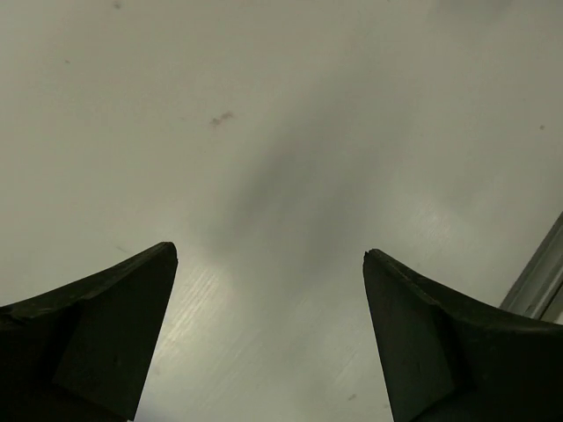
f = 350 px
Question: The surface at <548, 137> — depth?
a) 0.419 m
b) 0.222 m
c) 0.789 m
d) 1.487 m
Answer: a) 0.419 m

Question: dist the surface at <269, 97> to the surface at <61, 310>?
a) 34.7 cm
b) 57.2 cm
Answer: a) 34.7 cm

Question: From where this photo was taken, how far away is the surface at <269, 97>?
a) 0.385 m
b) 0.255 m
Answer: a) 0.385 m

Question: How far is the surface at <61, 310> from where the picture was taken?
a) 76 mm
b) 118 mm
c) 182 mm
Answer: a) 76 mm

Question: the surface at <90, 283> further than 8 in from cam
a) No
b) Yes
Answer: a) No

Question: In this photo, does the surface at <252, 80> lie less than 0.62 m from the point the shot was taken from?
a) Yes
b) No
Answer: a) Yes

